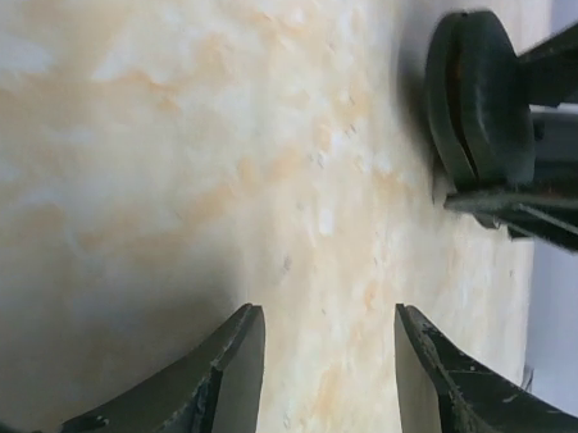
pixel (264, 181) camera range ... 6.4 inches
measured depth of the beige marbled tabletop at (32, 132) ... 4.0 inches
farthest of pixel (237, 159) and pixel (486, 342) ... pixel (486, 342)
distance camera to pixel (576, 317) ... 28.0 inches
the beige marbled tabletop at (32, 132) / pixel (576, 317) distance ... 30.0 inches
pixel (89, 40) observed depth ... 4.3 inches
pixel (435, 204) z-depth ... 12.0 inches
